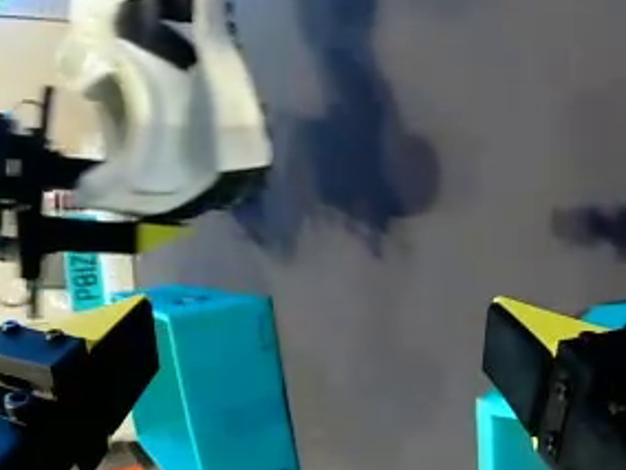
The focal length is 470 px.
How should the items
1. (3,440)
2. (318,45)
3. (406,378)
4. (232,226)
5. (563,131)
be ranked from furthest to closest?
(232,226), (318,45), (406,378), (563,131), (3,440)

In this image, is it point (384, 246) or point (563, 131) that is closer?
point (563, 131)

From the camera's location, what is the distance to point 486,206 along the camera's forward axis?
33.7 cm

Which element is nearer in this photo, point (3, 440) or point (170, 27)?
point (3, 440)

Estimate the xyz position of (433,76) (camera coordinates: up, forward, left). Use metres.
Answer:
(0.127, 0.356, -0.099)

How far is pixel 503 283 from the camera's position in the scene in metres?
0.333

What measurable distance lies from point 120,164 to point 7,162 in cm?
6.9

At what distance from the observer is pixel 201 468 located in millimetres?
526

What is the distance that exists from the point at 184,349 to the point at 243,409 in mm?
116

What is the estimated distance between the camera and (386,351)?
17.53 inches

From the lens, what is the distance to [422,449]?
0.421 m

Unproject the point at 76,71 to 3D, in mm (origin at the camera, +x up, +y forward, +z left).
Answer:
(102, 272, 162)

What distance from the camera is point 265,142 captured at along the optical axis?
0.290 meters

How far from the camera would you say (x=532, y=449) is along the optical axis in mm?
202

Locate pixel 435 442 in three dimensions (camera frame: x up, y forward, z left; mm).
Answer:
(-204, 406, -112)

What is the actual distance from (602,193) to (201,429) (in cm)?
49.6

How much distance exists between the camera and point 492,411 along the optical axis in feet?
0.616

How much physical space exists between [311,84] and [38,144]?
325 millimetres

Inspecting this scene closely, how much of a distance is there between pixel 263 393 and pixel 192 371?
0.105 meters

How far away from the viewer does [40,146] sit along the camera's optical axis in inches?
8.94

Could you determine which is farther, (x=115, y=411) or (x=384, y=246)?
(x=384, y=246)

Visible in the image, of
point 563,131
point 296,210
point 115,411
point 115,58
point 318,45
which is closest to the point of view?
point 115,411

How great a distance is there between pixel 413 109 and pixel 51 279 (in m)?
1.829
